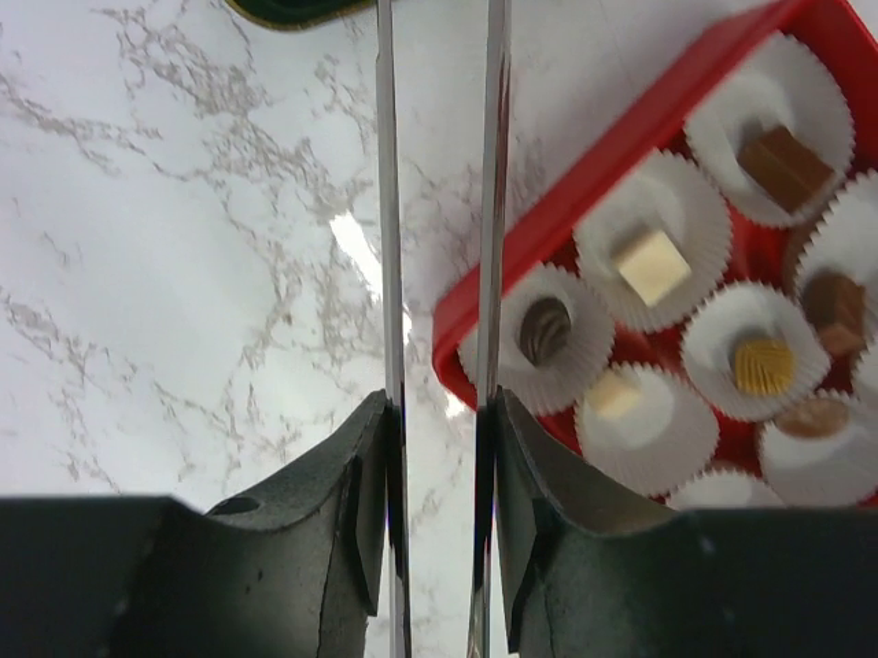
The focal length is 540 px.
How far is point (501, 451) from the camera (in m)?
0.120
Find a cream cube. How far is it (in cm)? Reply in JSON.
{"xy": [650, 263], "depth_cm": 25.3}
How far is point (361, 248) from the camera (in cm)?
27.0
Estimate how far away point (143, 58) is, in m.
0.238
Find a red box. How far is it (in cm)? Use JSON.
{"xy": [827, 26], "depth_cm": 18.9}
